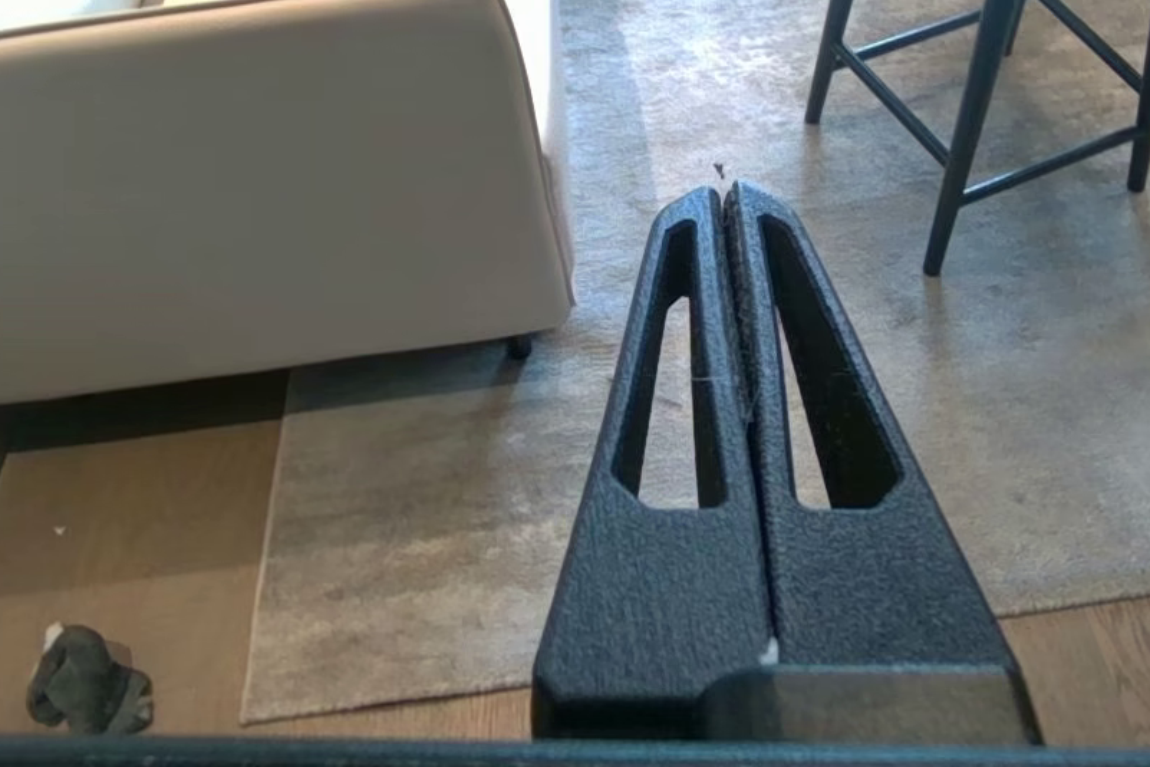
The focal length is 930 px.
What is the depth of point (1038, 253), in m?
1.375
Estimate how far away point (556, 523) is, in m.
1.167
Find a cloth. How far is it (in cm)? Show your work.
Position in the image: (85, 680)
Edge pixels: (37, 667), (154, 702)
Size in the image = √((154 - 37)² + (702 - 667)²) = 122 px
Physical size ≈ 13.3 cm
Distance = focal length · physical size / size in the image = 930 · 13.3 / 122 = 101.4 cm
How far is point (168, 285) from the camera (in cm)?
102.8
